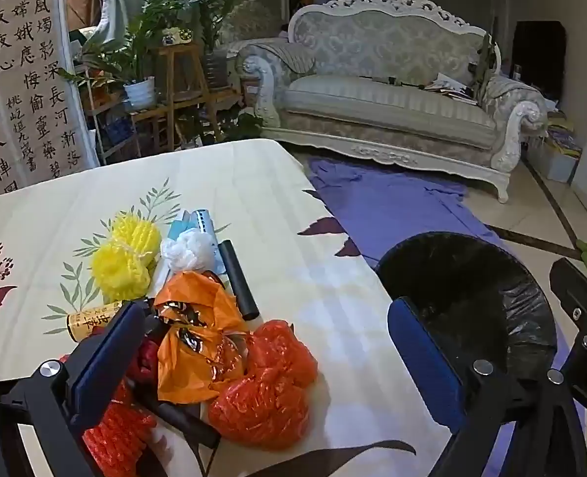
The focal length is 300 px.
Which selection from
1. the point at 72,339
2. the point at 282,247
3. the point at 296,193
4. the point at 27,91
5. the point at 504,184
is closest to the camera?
the point at 72,339

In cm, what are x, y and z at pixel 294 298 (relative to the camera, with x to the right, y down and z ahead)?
(0.1, 4.7, 23.7)

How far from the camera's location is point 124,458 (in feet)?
0.358

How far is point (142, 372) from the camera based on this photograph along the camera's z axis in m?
0.156

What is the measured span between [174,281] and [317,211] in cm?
18.9

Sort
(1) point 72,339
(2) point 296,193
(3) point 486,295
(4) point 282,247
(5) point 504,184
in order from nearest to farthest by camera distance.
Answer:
1. (1) point 72,339
2. (4) point 282,247
3. (2) point 296,193
4. (3) point 486,295
5. (5) point 504,184

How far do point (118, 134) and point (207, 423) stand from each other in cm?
165.4

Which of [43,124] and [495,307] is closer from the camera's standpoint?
[495,307]

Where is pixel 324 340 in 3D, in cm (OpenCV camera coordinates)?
(2.3, 7.3, 20.8)

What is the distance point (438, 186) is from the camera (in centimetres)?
159.0

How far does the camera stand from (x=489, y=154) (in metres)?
1.409

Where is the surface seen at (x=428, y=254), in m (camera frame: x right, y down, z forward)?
(0.201, 0.026, 0.416)

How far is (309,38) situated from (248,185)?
211.7 centimetres

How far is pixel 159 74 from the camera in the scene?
3.942ft

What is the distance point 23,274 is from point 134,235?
0.167 m

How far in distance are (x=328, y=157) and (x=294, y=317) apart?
1.715 metres

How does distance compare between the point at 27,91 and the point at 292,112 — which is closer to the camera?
the point at 27,91

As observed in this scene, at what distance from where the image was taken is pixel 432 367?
77mm

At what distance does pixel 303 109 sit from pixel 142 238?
159.9cm

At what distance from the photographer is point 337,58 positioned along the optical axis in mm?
1911

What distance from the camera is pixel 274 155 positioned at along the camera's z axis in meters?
0.435

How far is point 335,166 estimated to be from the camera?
68.09 inches

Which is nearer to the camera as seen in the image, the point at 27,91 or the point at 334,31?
the point at 27,91
